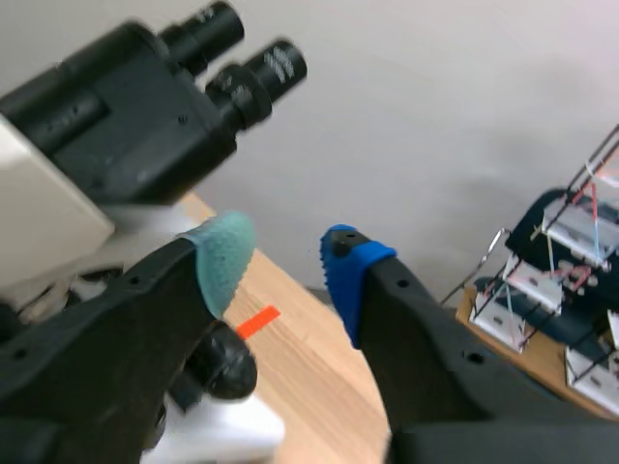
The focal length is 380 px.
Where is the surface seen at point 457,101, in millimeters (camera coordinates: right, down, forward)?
(397, -361, 1051)

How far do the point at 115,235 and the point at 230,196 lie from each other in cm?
110.9

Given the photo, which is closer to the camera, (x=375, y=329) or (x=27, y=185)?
(x=375, y=329)

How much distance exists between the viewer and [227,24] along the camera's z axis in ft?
0.750

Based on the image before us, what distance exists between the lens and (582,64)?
981 mm

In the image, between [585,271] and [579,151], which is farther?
[579,151]

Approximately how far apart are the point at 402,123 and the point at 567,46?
1.464 feet

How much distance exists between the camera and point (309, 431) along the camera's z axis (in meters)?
0.417

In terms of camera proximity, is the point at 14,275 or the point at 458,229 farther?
the point at 458,229

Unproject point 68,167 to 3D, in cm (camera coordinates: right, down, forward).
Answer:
(-10.2, -2.6, 15.4)

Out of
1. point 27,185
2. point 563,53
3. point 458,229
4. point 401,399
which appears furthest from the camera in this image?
point 458,229

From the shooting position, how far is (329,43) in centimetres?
95.9

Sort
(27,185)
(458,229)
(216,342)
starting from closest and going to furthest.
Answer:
(27,185) < (216,342) < (458,229)

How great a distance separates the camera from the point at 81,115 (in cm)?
15.5

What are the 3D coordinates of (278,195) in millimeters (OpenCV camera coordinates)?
(-126, -115, 1271)

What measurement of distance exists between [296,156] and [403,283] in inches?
44.32

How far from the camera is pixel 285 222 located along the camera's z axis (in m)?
1.344

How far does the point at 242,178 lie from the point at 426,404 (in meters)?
1.205

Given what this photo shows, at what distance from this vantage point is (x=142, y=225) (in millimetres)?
182

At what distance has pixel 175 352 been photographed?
85mm

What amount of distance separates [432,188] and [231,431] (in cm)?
105.9

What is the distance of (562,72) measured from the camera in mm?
994

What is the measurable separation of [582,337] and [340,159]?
875 mm
